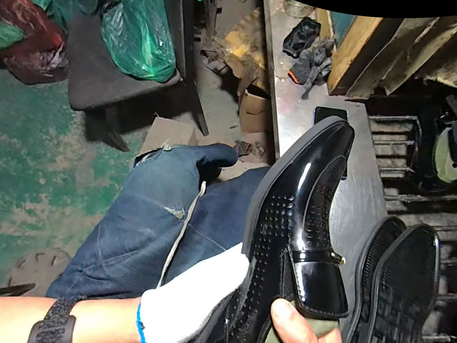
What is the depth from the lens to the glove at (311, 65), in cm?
52.3
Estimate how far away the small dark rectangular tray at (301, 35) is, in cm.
58.3
